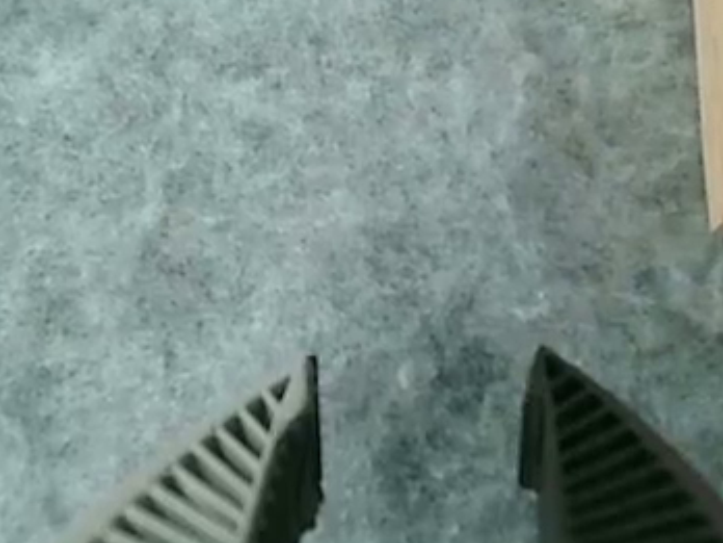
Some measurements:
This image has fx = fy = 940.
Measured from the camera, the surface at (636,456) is 108 mm away.
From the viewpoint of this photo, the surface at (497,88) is 176 mm away.
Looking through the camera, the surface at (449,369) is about 169 mm away.
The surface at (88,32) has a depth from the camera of 186 mm.
